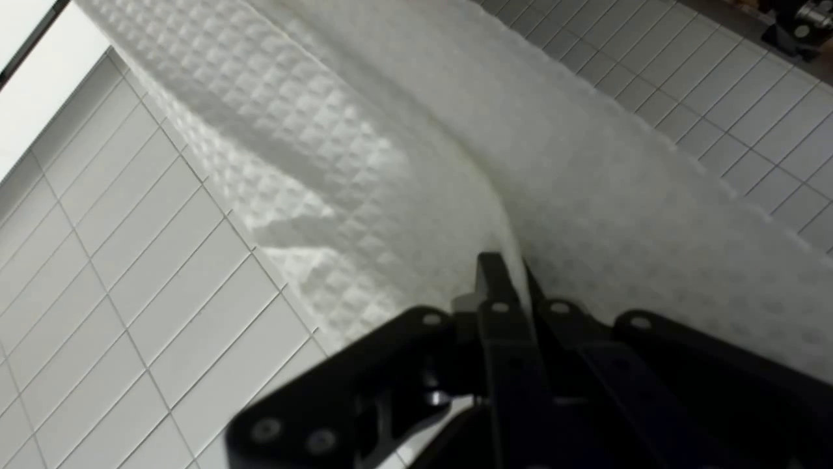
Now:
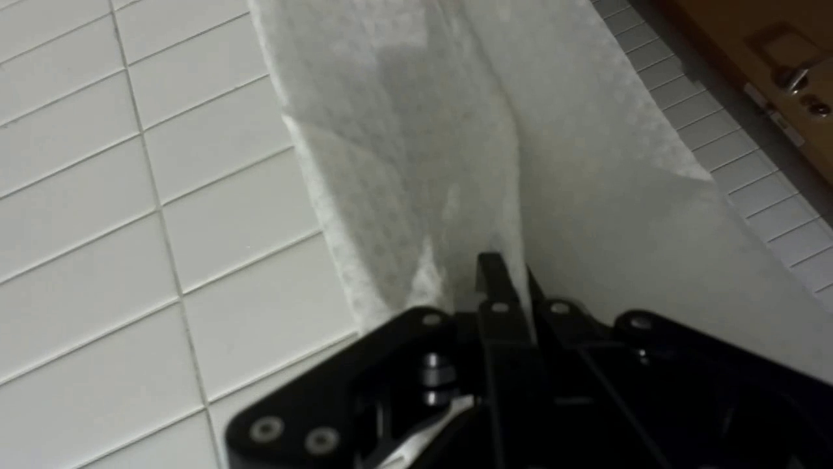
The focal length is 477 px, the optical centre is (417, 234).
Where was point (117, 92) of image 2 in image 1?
[253, 271]
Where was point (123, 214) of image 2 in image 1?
[292, 347]
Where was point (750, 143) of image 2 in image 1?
[733, 37]
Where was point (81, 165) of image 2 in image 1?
[254, 324]
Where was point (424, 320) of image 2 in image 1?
on the gripper
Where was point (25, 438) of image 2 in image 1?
out of view
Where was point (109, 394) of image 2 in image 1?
hidden
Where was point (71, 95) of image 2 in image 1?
[227, 282]
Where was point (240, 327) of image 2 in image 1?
hidden
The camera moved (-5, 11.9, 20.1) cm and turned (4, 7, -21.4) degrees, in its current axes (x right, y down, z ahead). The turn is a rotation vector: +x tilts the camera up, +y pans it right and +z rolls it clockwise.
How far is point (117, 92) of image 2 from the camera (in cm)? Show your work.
Same point in image 1: (253, 271)
Lens distortion: small
Without the rotation = (253, 271) rotated by (-4, -7, 21.4) degrees = (177, 229)
Shift in y = 229 - 92 = 137 px
Pixels from centre = 229 - 234 = -5 px
Depth = (focal length * move down - pixels from centre * move ahead) / shift = (477 * 11.9 - (-5) * 20.1) / 137 = (5676.3 - (-100.5)) / 137 = 5776.8 / 137 = 42.2 cm
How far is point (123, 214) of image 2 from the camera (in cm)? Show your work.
Same point in image 1: (292, 347)
Lens distortion: small
Without the rotation = (292, 347) rotated by (-4, -7, 21.4) degrees = (184, 320)
Shift in y = 320 - 214 = 106 px
Pixels from centre = 320 - 234 = 86 px
Depth = (focal length * move down - pixels from centre * move ahead) / shift = (477 * 11.9 - 86 * 20.1) / 106 = (5676.3 - 1728.6) / 106 = 3947.7 / 106 = 37.2 cm
